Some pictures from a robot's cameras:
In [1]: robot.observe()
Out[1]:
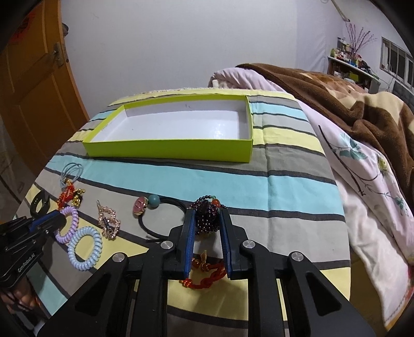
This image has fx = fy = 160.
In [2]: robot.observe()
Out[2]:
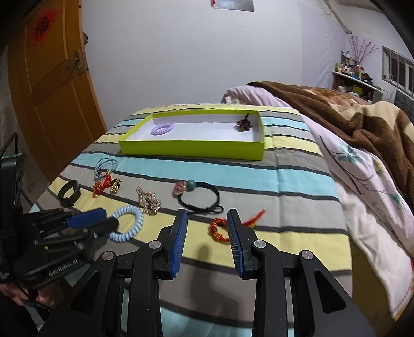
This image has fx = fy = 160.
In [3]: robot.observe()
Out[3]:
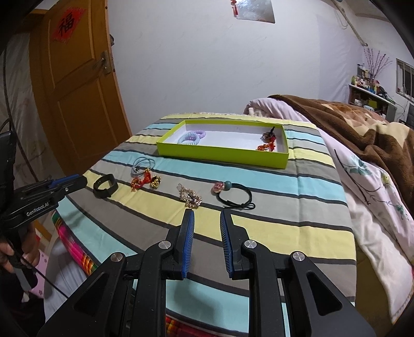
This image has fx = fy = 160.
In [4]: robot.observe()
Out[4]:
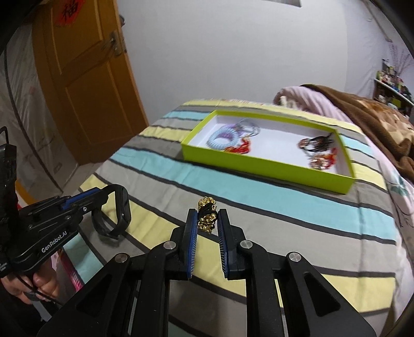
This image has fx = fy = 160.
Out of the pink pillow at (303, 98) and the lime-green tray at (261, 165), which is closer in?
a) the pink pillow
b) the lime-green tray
b)
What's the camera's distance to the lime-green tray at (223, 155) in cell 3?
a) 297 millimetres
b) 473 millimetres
a)
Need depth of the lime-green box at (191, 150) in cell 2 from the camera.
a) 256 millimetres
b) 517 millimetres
a)
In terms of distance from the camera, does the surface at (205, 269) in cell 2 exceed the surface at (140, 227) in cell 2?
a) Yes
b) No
b)
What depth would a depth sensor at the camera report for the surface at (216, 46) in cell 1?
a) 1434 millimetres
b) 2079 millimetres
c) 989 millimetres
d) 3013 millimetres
c)
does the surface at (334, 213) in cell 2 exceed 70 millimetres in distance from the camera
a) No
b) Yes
b)
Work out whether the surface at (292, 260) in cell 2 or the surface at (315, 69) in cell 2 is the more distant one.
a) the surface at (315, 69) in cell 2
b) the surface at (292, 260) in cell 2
a)
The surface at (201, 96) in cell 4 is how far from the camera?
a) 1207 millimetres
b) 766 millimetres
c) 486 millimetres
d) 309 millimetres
a)
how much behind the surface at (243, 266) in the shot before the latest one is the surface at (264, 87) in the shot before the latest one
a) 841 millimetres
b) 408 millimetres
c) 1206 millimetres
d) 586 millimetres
c)
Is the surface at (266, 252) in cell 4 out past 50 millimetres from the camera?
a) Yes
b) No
a)
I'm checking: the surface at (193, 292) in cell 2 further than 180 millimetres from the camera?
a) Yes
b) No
b)
